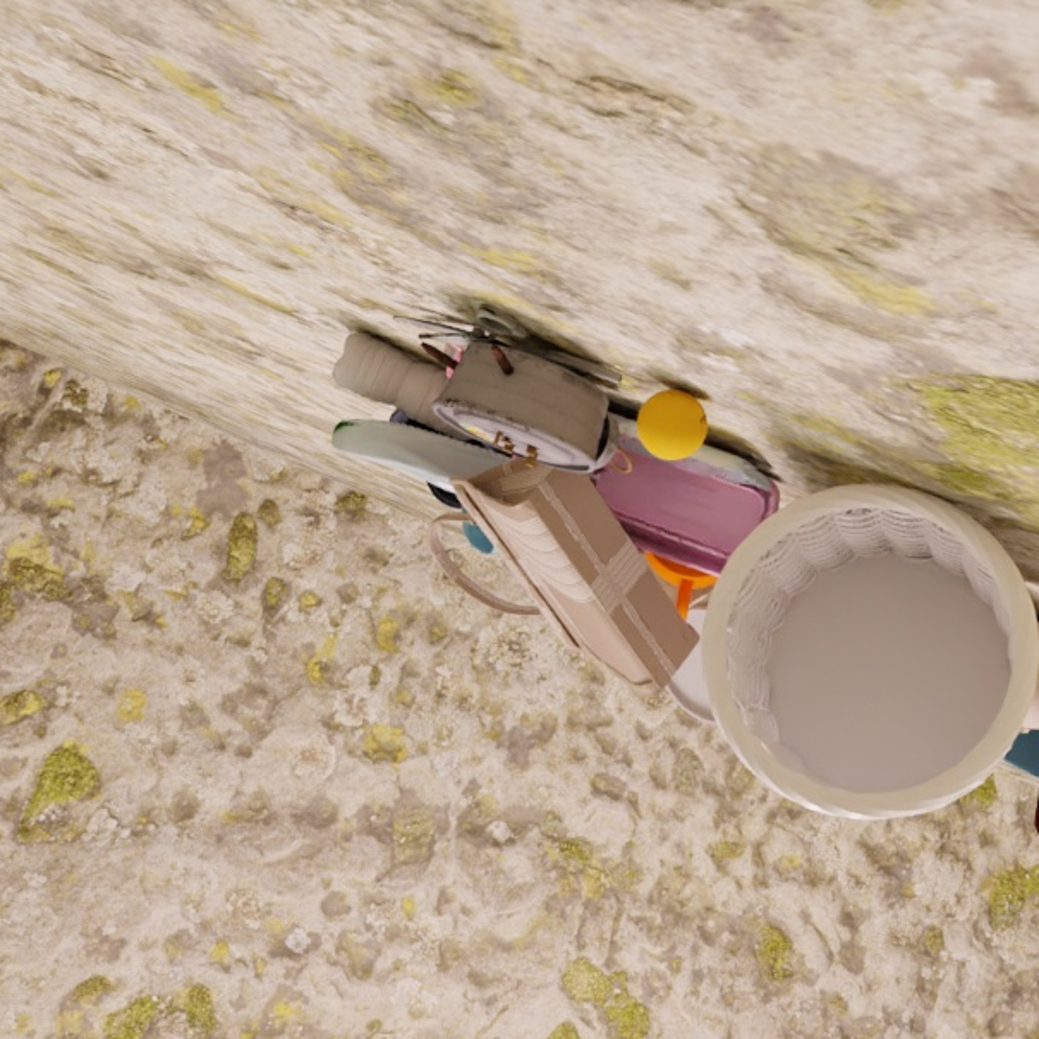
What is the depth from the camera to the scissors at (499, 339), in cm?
95.7
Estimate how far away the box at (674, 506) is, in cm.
105.1
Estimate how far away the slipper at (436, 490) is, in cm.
132.3
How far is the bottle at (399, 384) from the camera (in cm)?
116.7
